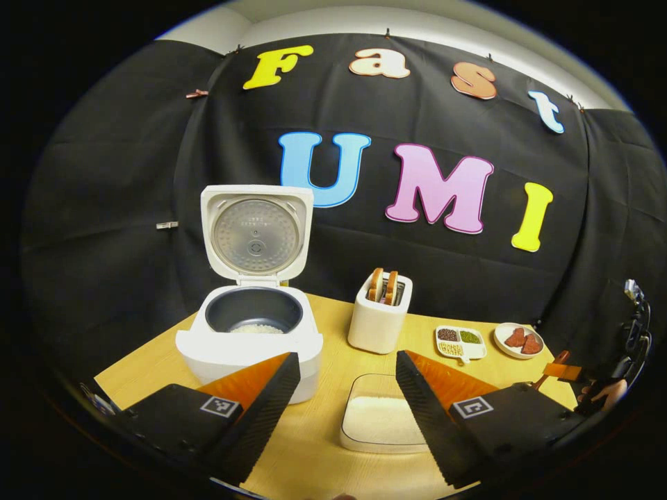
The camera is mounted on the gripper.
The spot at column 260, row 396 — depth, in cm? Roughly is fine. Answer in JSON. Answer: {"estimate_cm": 8}
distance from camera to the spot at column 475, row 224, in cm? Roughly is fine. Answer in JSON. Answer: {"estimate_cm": 63}
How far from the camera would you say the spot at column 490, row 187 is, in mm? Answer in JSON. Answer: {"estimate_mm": 585}
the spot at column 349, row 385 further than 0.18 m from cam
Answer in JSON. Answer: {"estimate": true}
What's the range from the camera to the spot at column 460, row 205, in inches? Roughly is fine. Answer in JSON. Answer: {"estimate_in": 25}
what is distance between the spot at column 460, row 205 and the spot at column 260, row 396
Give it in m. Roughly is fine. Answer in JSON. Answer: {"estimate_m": 0.75}
